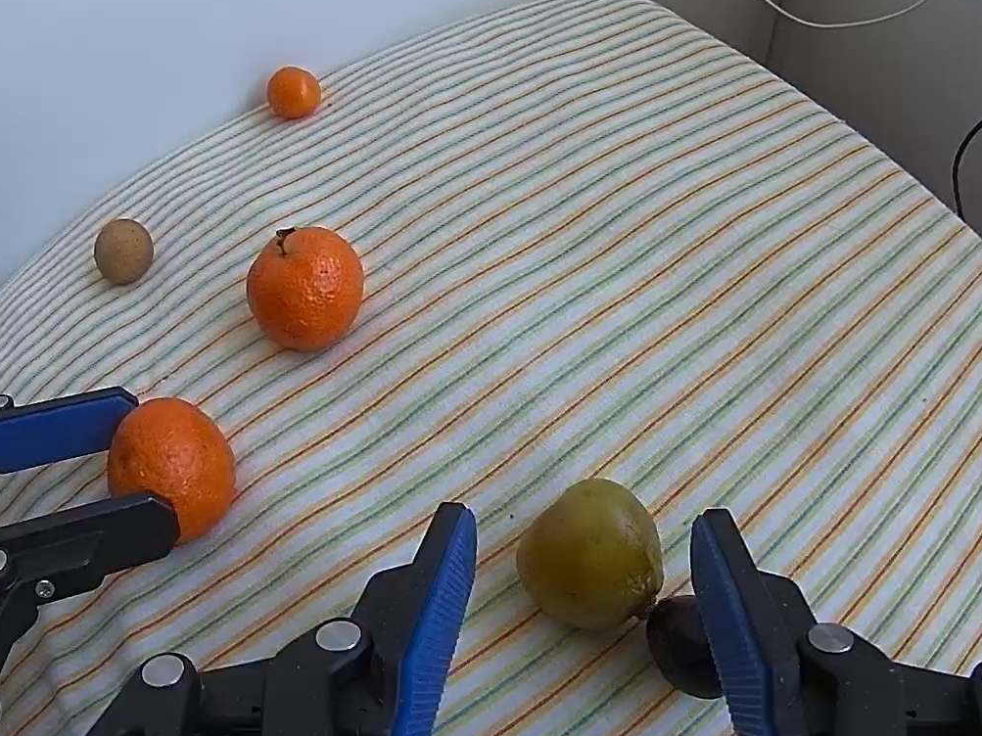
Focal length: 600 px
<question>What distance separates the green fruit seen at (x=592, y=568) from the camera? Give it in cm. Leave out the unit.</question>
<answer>12</answer>
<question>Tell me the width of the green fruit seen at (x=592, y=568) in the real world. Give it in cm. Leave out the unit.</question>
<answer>3</answer>
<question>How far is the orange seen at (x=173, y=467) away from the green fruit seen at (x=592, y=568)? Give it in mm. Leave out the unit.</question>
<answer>106</answer>
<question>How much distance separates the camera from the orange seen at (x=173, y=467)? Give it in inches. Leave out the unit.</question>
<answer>5</answer>
